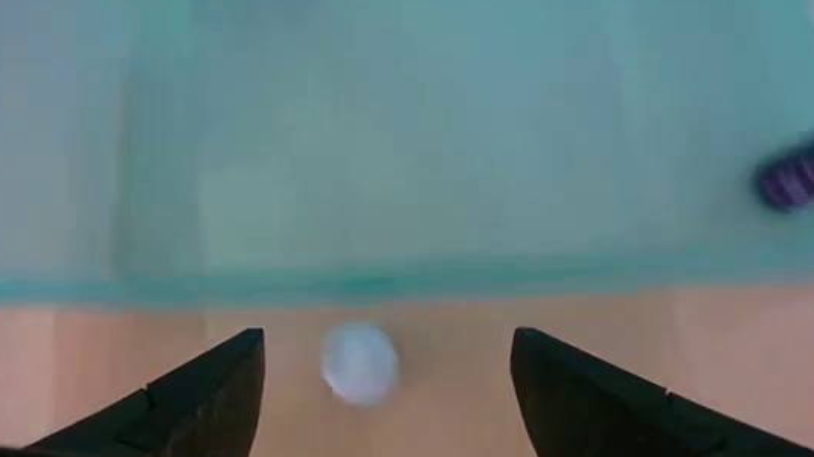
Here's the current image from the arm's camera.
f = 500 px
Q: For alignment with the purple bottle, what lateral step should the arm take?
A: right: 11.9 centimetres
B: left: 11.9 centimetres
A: A
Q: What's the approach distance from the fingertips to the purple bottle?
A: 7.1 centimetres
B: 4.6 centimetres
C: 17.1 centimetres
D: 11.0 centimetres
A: B
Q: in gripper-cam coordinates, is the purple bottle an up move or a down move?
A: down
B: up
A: B
